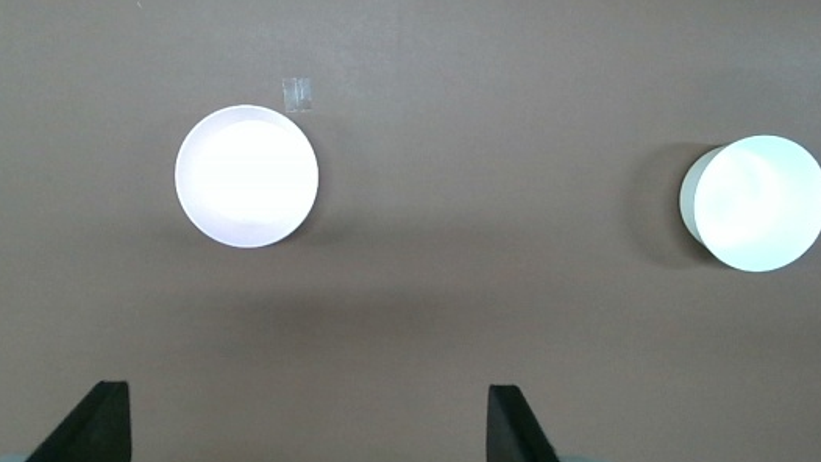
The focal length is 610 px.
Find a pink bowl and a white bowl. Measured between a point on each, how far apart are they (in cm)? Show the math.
Pink bowl: pixel (247, 178), depth ≈ 54.8 cm
White bowl: pixel (762, 202), depth ≈ 55.2 cm
Difference across the image ≈ 47.3 cm
Depth difference = 55.2 - 54.8 = 0.4 cm
Distance = √(difference across the image² + depth difference²) = √(47.3² + 0.4²) = 47.3 cm
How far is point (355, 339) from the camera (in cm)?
56.0
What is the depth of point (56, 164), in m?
0.545
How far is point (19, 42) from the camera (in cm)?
53.7
